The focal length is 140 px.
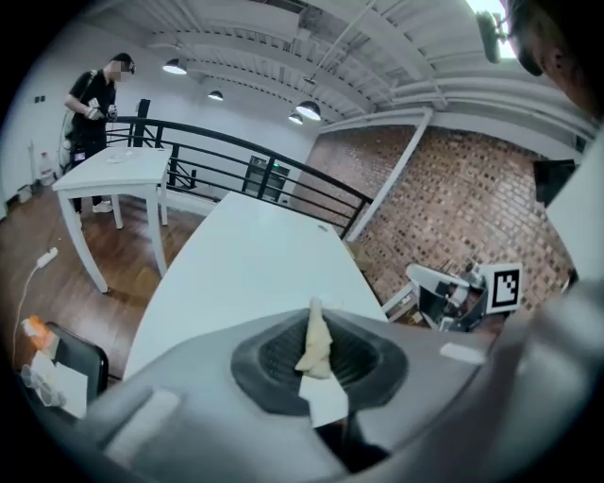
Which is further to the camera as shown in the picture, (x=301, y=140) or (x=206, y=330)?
(x=301, y=140)

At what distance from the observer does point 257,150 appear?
1.312 metres

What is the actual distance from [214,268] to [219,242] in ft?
0.293

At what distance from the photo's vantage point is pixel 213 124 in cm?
379.9

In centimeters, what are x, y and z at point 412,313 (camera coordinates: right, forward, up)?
(104.9, 114.7, -75.1)

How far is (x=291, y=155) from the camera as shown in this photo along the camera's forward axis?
5430mm

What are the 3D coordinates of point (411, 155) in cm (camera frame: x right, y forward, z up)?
(140.7, 151.8, 115.3)

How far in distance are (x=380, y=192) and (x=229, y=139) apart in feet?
6.360

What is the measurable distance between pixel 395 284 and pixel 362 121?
3466 millimetres

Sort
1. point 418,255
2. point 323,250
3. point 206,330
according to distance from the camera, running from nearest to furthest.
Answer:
point 206,330 → point 323,250 → point 418,255

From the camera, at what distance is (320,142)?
16.227 ft

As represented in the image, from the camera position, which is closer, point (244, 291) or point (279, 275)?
point (244, 291)

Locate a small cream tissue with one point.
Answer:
(315, 341)

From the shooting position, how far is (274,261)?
397 mm

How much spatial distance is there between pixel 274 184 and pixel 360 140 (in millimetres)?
4269

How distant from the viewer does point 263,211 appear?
1.992 ft

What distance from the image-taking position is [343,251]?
0.644 meters

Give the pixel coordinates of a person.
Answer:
[92,105]

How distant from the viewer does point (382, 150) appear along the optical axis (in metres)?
2.050
